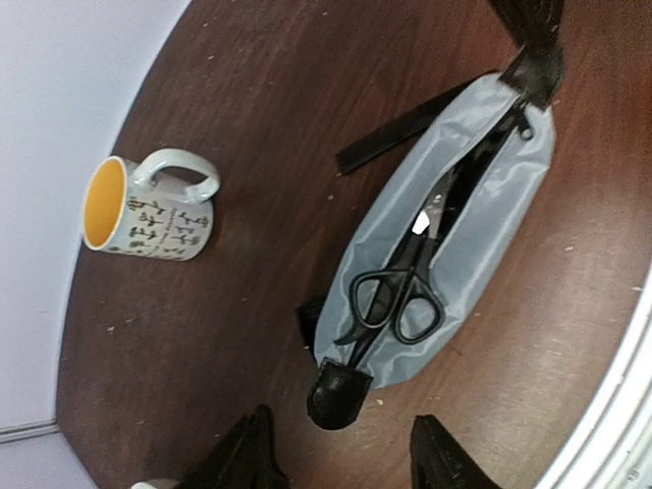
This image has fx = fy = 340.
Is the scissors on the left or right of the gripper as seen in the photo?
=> Right for the scissors.
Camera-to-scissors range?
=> It's about 173 mm away.
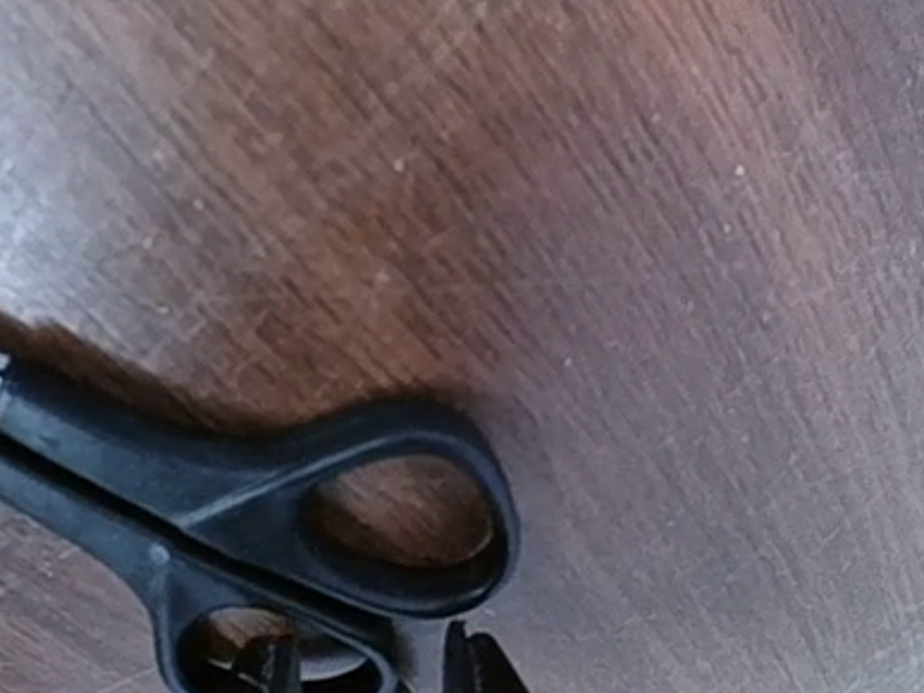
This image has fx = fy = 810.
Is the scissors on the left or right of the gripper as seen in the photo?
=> Left for the scissors.
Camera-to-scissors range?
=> It's about 82 mm away.
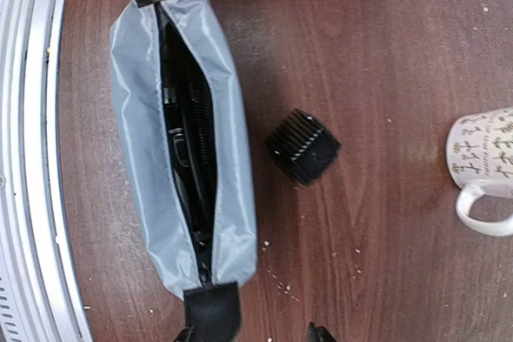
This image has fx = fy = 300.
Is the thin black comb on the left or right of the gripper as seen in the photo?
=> Right for the thin black comb.
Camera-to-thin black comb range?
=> It's about 244 mm away.
